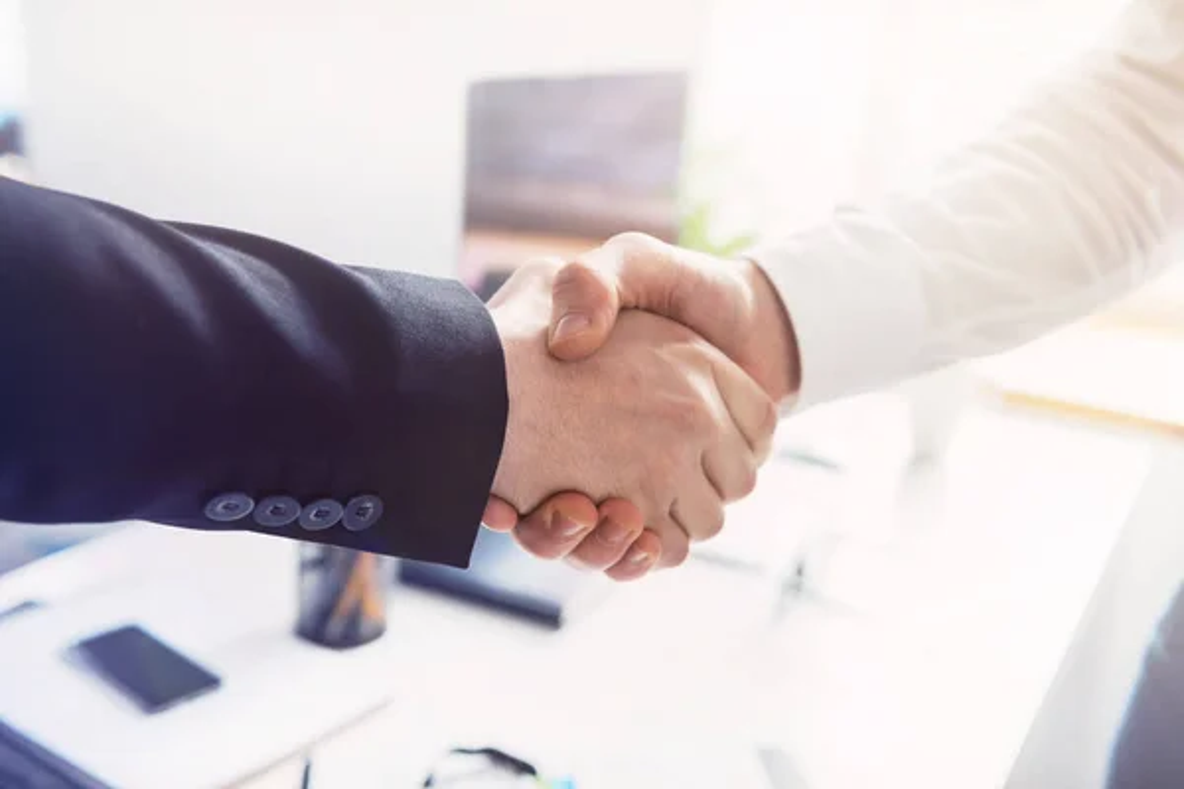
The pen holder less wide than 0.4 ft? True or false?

True.

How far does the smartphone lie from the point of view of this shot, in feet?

That's 4.0 ft.

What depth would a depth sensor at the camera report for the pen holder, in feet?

Depth: 4.3 ft.

